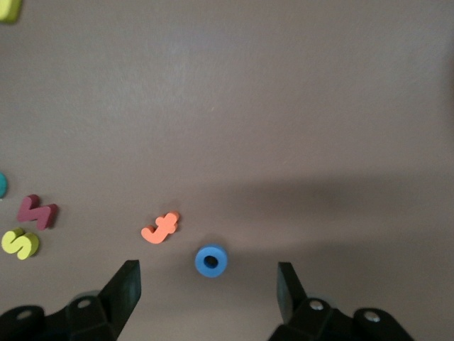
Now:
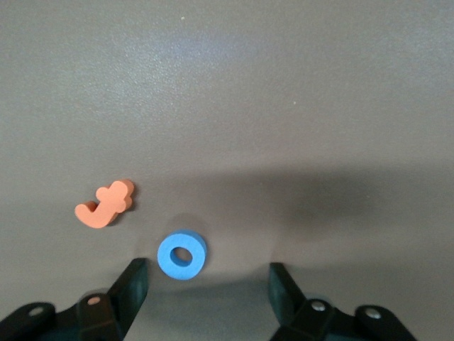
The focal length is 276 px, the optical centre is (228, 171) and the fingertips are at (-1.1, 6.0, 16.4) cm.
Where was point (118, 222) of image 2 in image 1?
[169, 239]
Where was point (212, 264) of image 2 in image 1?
[231, 266]
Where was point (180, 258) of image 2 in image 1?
[210, 263]
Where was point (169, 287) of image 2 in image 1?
[202, 283]
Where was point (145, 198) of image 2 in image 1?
[186, 223]
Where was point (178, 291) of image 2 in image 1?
[208, 285]
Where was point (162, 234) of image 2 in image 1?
[198, 247]
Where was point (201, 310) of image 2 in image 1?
[224, 298]
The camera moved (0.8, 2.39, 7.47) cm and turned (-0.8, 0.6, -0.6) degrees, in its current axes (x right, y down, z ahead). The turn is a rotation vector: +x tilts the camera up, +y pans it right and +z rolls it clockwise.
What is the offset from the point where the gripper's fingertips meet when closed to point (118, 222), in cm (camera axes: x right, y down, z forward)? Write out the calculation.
Match in image 1: (169, 239)
Lens distortion: small
Corrected for the turn = (169, 239) rotated by (0.8, -0.6, 0.6) degrees = (165, 234)
Shift in x = 165 - 118 = 47 px
Pixels from centre = 165 - 228 = -63 px
Depth = (focal length × move right - pixels from centre × move ahead) / shift = (276 × 0.8 - (-63) × 7.47) / 47 = (220.8 - (-470.61)) / 47 = 691.41 / 47 = 14.7 cm
Right of the camera = (x - centre x) × depth / focal length = (118 - 228) × 14.7 / 276 = -5.9 cm
Down from the camera = (y - centre y) × depth / focal length = (222 - 171) × 14.7 / 276 = 2.7 cm
From the fingertips = (right, down, depth) - fingertips = (-5.9, 2.7, 14.7) - (-1.1, 6.0, 16.4) = (-4.8, -3.3, -1.7) cm
Between the fingers? no
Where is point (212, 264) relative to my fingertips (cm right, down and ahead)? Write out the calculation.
Match in image 1: (231, 266)
Lens distortion: small
Corrected for the turn = (231, 266) rotated by (0.8, -0.6, 0.6) degrees = (227, 262)
Shift in x = 227 - 212 = 15 px
Pixels from centre = 227 - 228 = -1 px
Depth = (focal length × move right - pixels from centre × move ahead) / shift = (276 × 0.8 - (-1) × 7.47) / 15 = (220.8 - (-7.47)) / 15 = 228.27 / 15 = 15.2 cm
Right of the camera = (x - centre x) × depth / focal length = (212 - 228) × 15.2 / 276 = -0.9 cm
Down from the camera = (y - centre y) × depth / focal length = (264 - 171) × 15.2 / 276 = 5.1 cm
From the fingertips = (right, down, depth) - fingertips = (-0.9, 5.1, 15.2) - (-1.1, 6.0, 16.4) = (0.2, -0.9, -1.2) cm
Between the fingers? yes
